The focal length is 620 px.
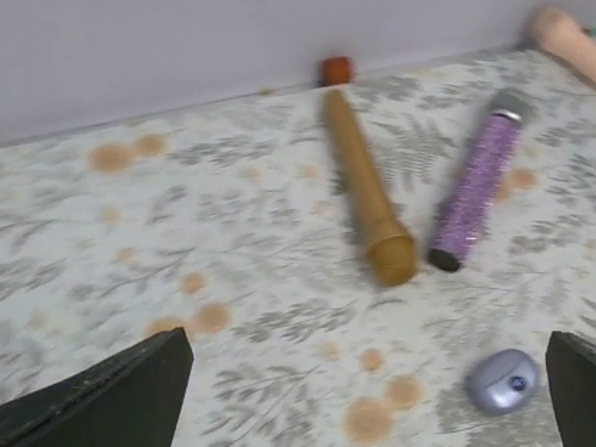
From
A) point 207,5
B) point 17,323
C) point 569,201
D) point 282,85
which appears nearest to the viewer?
point 17,323

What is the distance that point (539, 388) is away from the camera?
0.516 metres

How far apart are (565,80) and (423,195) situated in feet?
0.888

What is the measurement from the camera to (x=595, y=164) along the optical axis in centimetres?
66.5

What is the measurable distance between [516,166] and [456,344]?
0.230 metres

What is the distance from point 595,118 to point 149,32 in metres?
0.501

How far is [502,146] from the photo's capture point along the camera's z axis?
0.621m

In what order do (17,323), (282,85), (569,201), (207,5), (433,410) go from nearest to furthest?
1. (433,410)
2. (17,323)
3. (207,5)
4. (569,201)
5. (282,85)

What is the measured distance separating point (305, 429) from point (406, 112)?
0.371 metres

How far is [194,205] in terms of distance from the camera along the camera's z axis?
1.993 ft

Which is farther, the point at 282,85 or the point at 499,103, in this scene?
the point at 282,85

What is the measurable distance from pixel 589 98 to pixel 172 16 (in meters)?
0.485

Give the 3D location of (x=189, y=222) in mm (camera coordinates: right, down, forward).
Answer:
(-99, 0, 596)

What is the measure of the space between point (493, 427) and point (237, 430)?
0.701 ft

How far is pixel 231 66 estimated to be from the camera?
2.174ft

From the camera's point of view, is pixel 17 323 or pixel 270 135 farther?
pixel 270 135

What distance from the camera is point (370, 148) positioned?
0.626 meters

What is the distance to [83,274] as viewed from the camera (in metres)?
0.562

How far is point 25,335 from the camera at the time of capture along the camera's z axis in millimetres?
528

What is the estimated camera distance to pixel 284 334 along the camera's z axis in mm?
537

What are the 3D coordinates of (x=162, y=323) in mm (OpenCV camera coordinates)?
(-114, 86, 539)

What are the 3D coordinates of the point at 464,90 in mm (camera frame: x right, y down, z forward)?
(196, -155, 715)

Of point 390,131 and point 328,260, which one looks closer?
point 328,260
